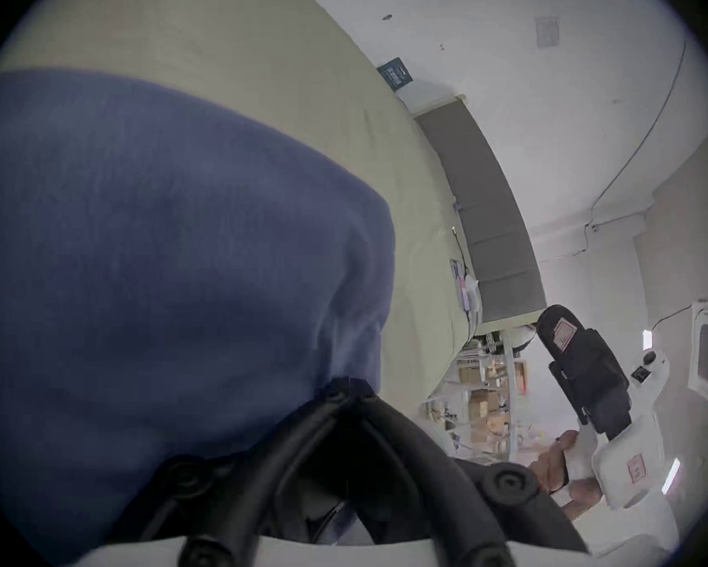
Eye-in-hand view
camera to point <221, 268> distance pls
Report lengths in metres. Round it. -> 0.09
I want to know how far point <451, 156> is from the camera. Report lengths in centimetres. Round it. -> 94
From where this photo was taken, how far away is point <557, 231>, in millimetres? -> 3480
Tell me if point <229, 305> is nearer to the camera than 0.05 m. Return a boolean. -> False
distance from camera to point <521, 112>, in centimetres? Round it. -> 104
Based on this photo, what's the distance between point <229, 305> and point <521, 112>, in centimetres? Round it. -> 190
